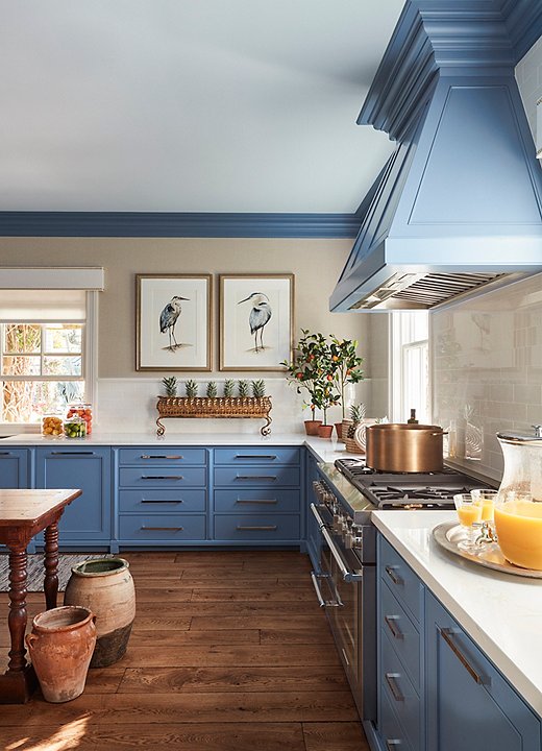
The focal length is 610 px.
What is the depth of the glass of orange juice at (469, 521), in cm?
172.9
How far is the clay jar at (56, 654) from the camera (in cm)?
249.8
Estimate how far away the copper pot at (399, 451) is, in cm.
280.1
